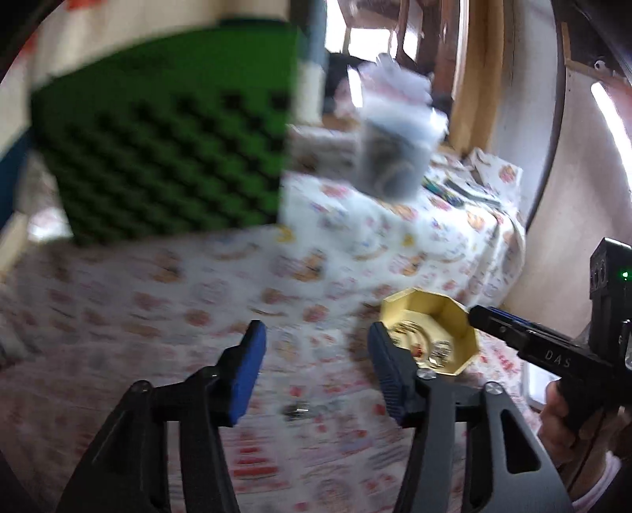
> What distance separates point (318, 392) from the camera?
Point (318, 392) sits about 20.9 cm away.
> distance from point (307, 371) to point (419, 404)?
Close to 18.1 cm.
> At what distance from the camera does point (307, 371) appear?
22.8 cm.
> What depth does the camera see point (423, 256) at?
Depth: 26.8 cm.
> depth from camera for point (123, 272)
Point (123, 272) sits about 16.8 cm away.
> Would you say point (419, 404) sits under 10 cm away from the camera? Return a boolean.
true
